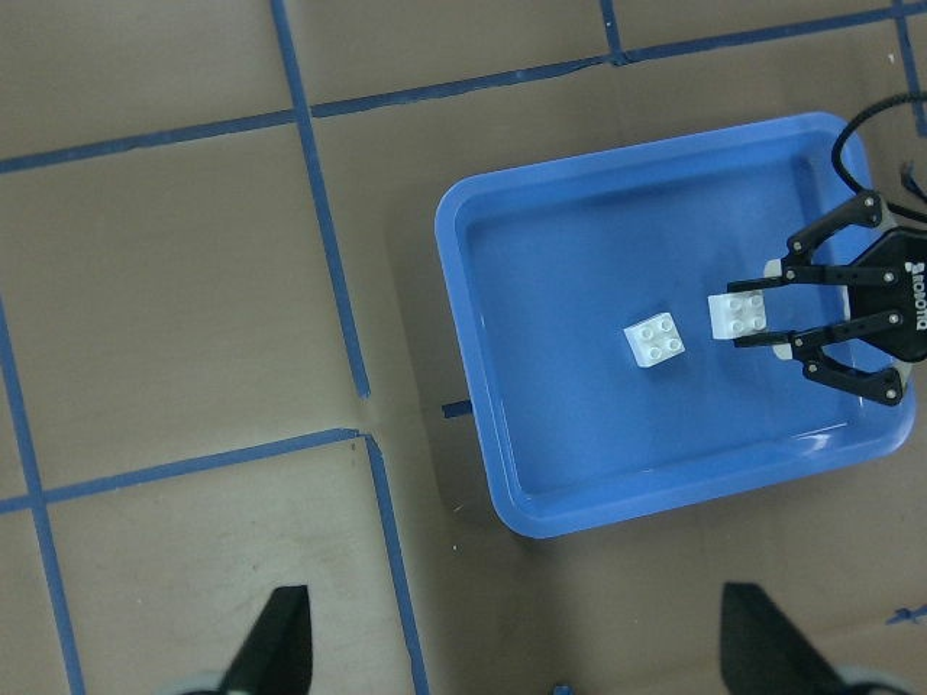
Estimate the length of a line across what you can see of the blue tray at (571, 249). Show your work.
Real size ≈ 26.4 cm
Edge pixels: (638, 146), (712, 497)
Size in pixels = √((712 - 638)² + (497 - 146)²) = 359 px
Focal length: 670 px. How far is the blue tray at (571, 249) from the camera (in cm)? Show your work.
Depth = focal length · real size / size in pixels = 670 · 26.4 / 359 = 49.3 cm
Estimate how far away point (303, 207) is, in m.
0.498
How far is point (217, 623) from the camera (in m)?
0.490
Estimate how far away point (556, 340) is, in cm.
51.6
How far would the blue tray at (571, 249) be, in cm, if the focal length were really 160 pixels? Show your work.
Depth = focal length · real size / size in pixels = 160 · 26.4 / 359 = 11.8 cm
